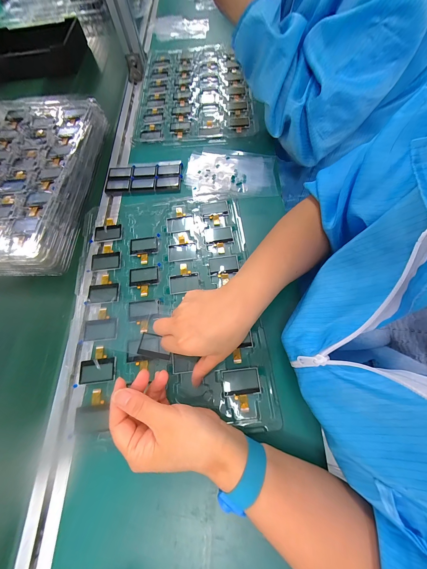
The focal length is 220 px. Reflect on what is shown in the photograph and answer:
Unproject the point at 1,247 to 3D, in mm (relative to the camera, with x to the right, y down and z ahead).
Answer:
(-310, -54, 322)

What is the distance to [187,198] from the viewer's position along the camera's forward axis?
0.40m

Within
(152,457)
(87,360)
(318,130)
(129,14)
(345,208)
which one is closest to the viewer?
(152,457)

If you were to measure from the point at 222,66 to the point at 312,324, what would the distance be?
65.8 cm

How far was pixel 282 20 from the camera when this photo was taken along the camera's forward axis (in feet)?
1.08

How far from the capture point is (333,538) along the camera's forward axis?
0.612 feet

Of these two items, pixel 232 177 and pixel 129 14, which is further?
pixel 129 14

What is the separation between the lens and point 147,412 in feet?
0.67

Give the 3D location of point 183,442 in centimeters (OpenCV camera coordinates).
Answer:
(-2.6, 13.7, 19.2)

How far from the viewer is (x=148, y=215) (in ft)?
1.29

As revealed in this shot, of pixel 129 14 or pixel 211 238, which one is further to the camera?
pixel 129 14

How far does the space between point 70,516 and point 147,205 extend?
433 millimetres

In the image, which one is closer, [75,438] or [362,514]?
[362,514]

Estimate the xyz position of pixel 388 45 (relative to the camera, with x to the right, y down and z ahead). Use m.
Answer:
(0.235, -0.320, 0.295)

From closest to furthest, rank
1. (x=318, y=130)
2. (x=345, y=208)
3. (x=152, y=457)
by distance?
1. (x=152, y=457)
2. (x=345, y=208)
3. (x=318, y=130)

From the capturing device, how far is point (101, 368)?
0.973ft

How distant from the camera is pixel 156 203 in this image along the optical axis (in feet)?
1.31

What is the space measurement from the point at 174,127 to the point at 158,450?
1.851ft

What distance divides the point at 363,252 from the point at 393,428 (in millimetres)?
150

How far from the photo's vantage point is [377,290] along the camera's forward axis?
0.673 ft

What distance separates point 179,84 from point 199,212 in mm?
388

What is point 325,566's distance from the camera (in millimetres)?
180

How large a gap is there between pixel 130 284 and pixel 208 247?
0.14 meters
